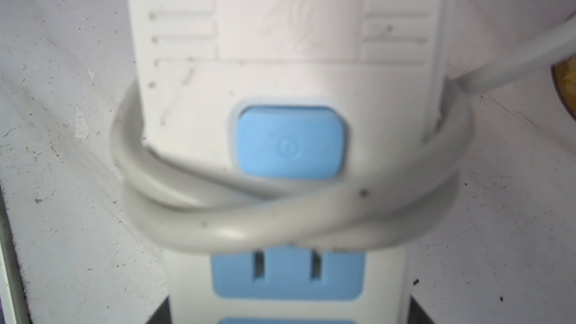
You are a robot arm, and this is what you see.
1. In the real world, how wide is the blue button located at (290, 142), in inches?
0.5 inches
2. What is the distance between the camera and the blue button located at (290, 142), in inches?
2.1 inches
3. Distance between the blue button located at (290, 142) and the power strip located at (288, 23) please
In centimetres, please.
2.1 centimetres
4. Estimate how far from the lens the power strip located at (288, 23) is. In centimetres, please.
4.8 centimetres
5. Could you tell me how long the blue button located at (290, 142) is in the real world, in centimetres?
2.2 centimetres
